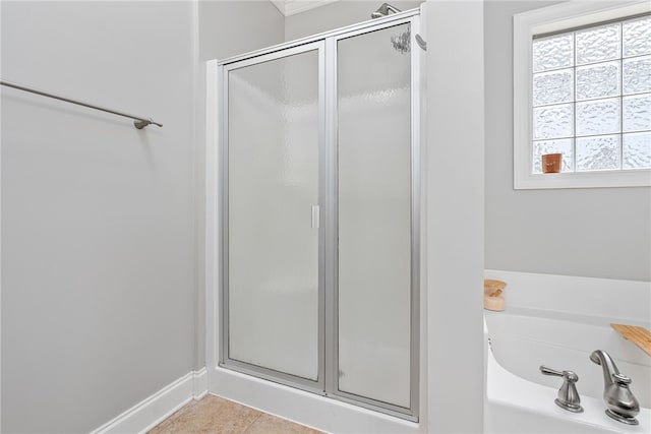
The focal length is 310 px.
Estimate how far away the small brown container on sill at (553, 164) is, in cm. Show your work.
Edge pixels: (541, 163), (562, 163)
True size ~ 11.7 cm
Apparent size = 562 - 541 = 21 px
Depth = focal length * true size / apparent size = 310 * 11.7 / 21 = 172.7 cm
